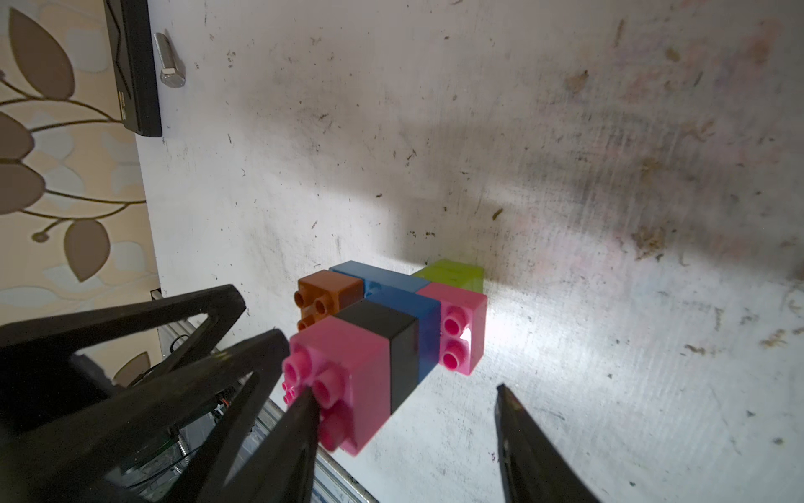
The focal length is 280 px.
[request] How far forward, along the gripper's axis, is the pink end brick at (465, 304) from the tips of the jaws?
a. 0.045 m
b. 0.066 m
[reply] a
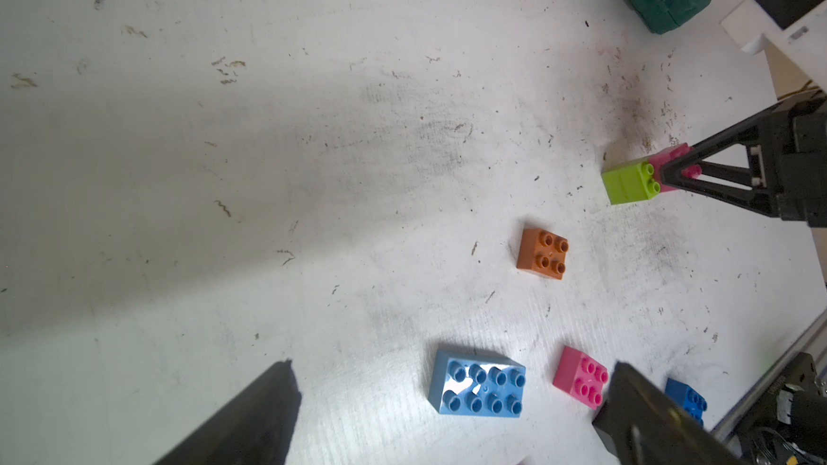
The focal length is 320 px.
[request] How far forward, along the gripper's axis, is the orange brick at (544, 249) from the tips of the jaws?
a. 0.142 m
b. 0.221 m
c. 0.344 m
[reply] a
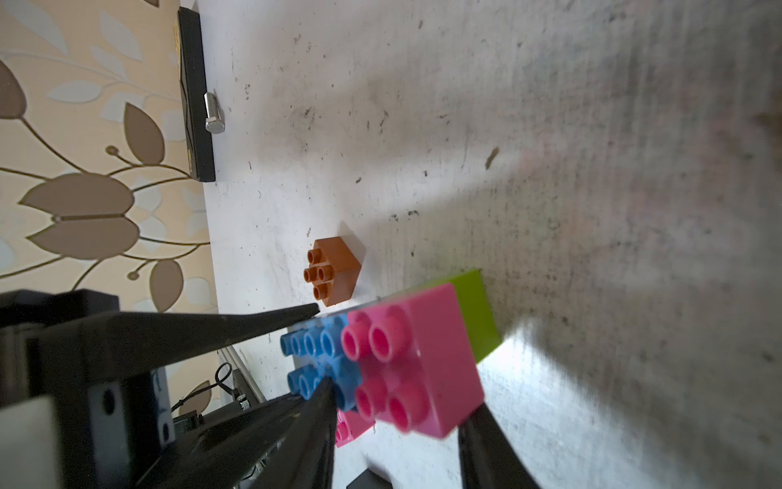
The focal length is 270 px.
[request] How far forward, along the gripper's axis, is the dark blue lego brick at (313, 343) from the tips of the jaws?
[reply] 0.013 m
